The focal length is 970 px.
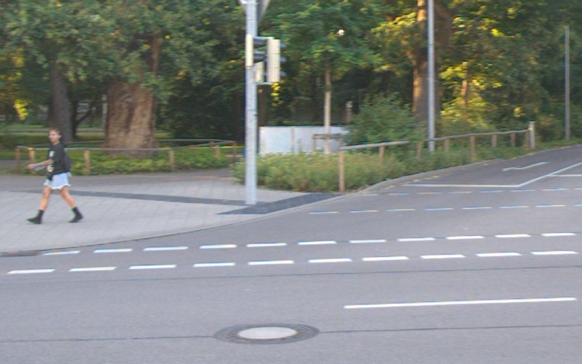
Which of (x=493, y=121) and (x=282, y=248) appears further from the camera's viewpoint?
(x=493, y=121)

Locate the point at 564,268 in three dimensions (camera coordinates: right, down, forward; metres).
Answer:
(3.03, 0.93, 10.60)

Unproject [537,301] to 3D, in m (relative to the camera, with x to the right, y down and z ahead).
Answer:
(2.22, 1.04, 8.68)

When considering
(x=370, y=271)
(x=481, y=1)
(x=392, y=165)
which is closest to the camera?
(x=370, y=271)

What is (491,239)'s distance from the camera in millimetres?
13385

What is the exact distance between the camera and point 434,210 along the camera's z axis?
57.7 ft

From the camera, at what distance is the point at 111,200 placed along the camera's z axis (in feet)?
69.4

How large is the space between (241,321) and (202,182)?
18361 millimetres

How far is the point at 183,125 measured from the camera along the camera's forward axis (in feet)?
193

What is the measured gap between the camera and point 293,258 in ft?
40.9

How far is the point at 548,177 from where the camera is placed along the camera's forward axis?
2502 centimetres

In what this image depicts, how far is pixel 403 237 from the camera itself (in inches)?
555

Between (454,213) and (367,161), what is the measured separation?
617 centimetres

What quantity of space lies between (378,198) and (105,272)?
9.59 m

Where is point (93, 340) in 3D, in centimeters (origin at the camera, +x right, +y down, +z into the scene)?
(-150, 115, 777)

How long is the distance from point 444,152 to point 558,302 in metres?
21.6

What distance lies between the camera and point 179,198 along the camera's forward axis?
69.7 feet

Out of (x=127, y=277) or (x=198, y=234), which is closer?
(x=127, y=277)

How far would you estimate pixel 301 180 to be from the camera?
867 inches

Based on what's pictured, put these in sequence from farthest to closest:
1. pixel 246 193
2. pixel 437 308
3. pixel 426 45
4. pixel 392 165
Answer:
pixel 426 45 > pixel 392 165 > pixel 246 193 > pixel 437 308

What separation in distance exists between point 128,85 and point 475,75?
16.2 metres

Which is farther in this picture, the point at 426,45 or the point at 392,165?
the point at 426,45

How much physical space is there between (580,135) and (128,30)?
3065 centimetres
